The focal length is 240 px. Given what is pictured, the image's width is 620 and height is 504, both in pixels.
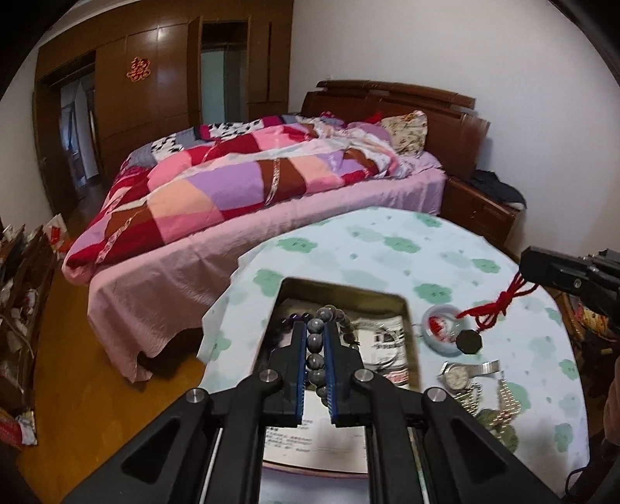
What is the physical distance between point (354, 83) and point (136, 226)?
2257 mm

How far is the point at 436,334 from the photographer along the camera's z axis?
0.270 meters

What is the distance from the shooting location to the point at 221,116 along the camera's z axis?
3078mm

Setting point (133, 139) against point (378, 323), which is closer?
point (378, 323)

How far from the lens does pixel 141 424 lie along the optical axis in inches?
22.51

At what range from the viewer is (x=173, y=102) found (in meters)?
1.992

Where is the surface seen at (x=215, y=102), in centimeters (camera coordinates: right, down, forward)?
(-152.5, -259.0, 285.2)

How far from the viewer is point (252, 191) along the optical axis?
30.20 inches

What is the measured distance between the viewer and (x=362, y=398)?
0.071 meters

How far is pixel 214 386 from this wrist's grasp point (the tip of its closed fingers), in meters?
0.153

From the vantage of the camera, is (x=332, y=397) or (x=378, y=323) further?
(x=378, y=323)

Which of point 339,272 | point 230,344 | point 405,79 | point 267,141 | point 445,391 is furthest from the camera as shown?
point 405,79

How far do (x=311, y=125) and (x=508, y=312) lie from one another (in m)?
1.513

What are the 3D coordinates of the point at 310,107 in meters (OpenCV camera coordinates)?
(-0.016, -1.803, 2.268)

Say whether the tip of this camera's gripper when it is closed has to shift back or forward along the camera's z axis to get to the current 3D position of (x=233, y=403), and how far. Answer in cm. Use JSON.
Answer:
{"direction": "back", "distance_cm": 6.7}

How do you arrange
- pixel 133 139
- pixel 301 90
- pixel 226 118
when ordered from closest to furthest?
pixel 133 139, pixel 301 90, pixel 226 118

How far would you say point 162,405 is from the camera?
2.166 feet

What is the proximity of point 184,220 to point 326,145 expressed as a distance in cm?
82.6

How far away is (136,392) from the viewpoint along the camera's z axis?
0.667 metres

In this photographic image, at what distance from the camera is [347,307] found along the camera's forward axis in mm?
291

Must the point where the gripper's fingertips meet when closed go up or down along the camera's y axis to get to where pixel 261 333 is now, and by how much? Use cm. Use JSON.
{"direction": "down", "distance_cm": 4.1}

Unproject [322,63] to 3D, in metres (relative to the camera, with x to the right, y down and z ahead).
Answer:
(0.119, -2.452, 2.094)

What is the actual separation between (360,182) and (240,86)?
2635mm

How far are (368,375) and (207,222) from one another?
728 millimetres

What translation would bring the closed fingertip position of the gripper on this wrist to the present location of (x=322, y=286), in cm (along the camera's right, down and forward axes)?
(1.2, -1.3, 14.4)

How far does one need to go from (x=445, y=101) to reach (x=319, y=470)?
1.986 m
